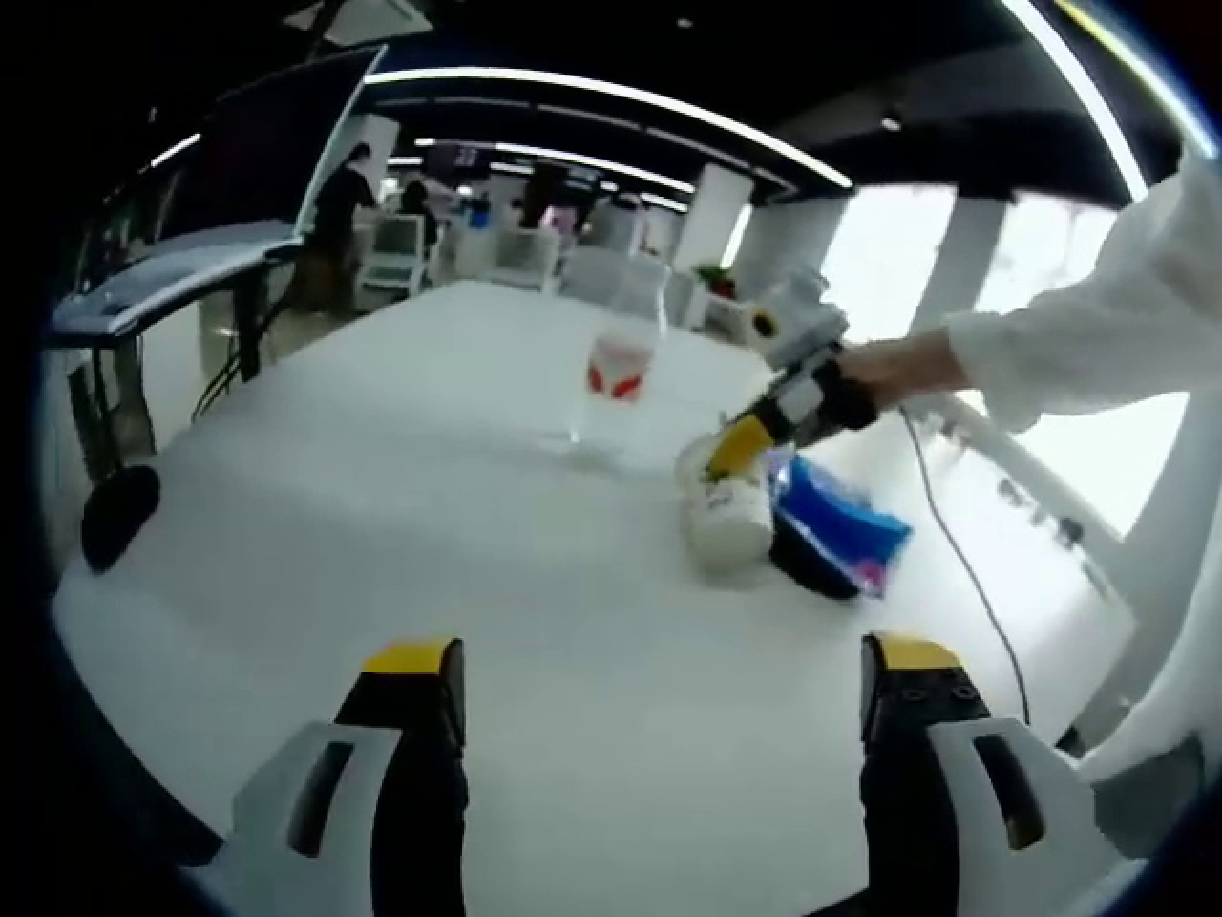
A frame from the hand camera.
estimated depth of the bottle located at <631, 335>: 298mm
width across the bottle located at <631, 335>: 48mm
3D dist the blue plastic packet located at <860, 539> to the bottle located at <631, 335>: 249mm
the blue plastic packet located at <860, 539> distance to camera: 303mm
